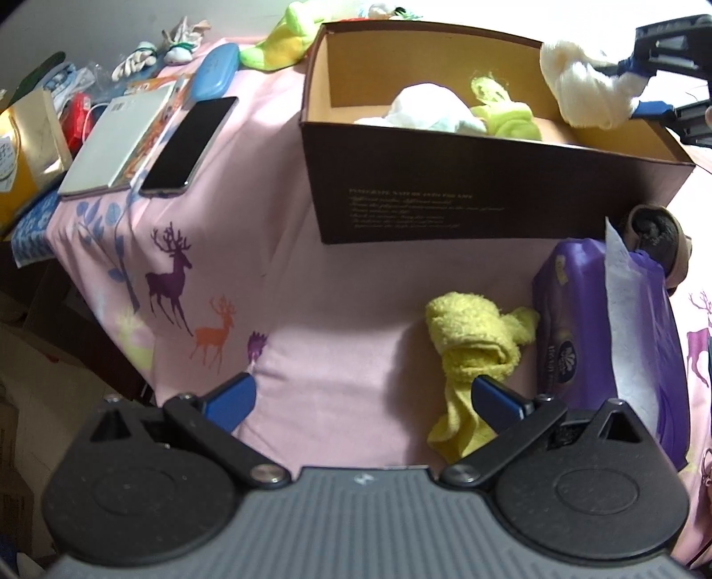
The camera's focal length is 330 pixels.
What depth does the camera see the rolled yellow towel @ (472, 352) at, in cm?
Somewhere near 16.9cm.
What depth does the camera see the box @ (490, 196) at, in cm?
Somewhere near 19.7cm.
What depth does the camera see pixel (454, 410) at, in cm?
Somewhere near 16.8cm.
What depth does the camera see pixel (228, 451) at, in cm?
Somewhere near 6.5cm.
